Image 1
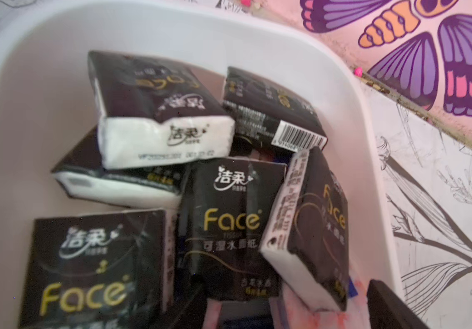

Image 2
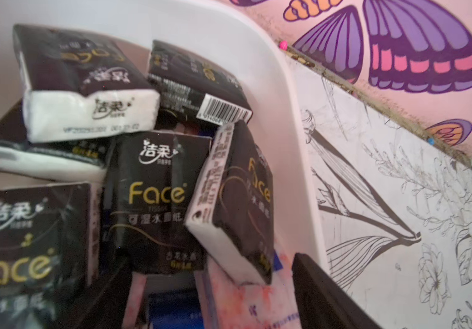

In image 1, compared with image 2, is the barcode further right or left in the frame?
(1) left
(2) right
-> (2) right
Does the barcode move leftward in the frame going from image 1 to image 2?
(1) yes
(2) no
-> (1) yes
